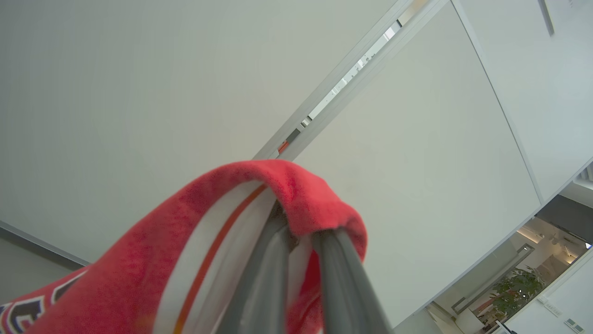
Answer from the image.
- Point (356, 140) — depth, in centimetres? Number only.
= 62.4
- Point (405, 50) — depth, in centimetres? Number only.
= 55.0
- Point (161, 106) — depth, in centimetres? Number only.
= 50.6
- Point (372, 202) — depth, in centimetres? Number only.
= 71.5
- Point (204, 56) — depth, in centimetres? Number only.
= 48.2
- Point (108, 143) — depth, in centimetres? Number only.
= 51.2
